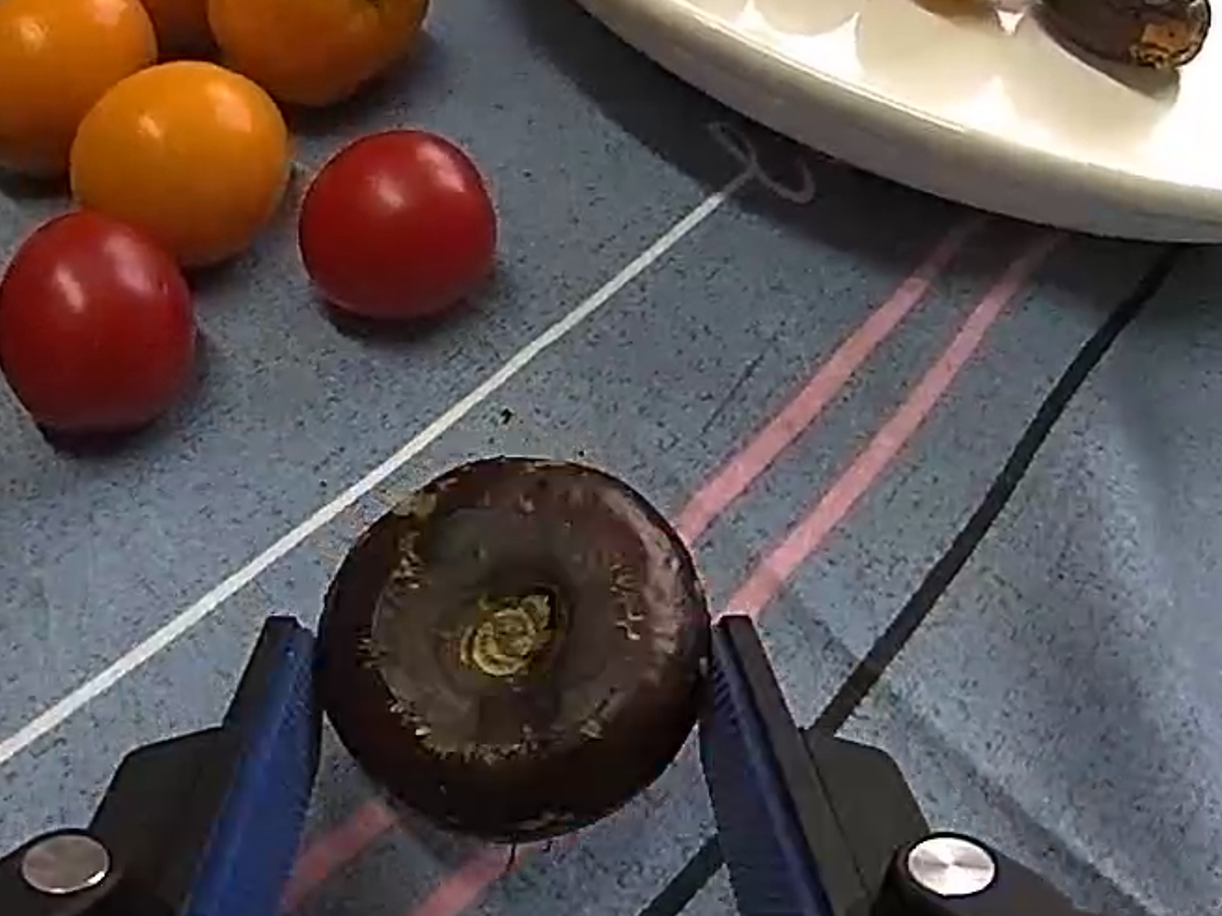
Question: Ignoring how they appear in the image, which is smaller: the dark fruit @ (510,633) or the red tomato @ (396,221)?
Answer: the red tomato

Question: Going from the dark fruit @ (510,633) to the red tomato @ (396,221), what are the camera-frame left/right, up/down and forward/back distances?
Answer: left 0.7 inches, then up 1.9 inches, then forward 2.2 inches

